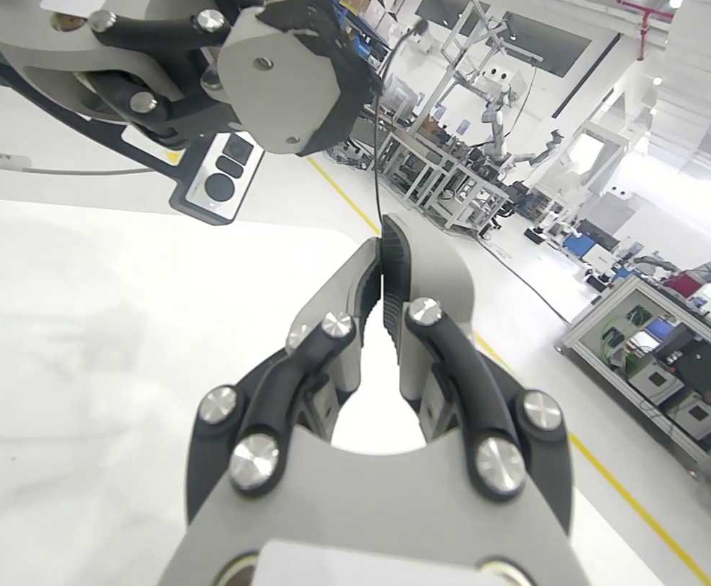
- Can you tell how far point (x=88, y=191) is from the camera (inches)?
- Point (x=88, y=191) sits about 54 inches away.
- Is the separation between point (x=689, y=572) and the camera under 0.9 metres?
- No.
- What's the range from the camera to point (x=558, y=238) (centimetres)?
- Its depth is about 600 centimetres.
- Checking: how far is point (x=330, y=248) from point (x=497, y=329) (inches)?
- It comes to 89 inches.
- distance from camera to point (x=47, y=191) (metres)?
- Looks like 1.28 metres.
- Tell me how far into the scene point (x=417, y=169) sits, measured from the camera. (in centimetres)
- Roughly 407 centimetres.
